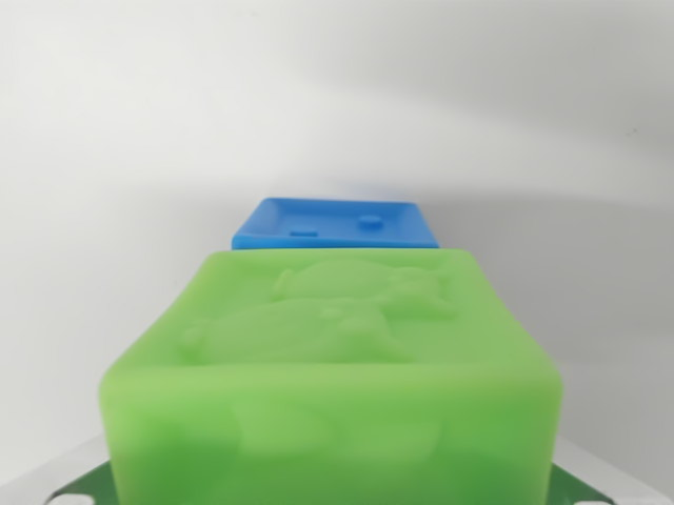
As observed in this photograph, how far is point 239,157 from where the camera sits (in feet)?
0.601

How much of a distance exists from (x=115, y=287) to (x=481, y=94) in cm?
14.6

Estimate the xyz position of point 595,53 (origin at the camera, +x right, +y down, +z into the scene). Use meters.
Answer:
(0.081, -0.065, 0.173)

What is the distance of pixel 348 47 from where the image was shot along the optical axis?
0.568ft

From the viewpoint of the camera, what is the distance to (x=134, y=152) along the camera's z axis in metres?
0.183

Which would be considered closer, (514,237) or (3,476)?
(514,237)

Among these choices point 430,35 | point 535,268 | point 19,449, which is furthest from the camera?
point 19,449

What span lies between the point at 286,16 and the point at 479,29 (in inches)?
2.43

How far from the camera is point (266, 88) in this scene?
6.96 inches

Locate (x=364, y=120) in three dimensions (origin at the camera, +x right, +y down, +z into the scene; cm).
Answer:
(0.7, -4.5, 17.9)

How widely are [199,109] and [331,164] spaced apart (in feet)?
0.156

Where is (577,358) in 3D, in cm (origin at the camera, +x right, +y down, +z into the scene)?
(8.8, 3.9, 20.3)

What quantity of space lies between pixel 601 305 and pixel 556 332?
1.9 centimetres

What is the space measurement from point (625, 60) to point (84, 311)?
207 millimetres

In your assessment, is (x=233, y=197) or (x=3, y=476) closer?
(x=233, y=197)

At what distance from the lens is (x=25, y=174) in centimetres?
18.5

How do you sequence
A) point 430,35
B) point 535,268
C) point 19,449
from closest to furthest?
point 430,35 → point 535,268 → point 19,449

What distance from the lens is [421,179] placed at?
0.606ft

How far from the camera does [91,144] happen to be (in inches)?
7.18

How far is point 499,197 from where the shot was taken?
18.6 centimetres

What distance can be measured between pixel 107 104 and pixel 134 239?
46 mm

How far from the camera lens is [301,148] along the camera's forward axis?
18.2cm

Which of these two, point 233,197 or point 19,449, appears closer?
point 233,197
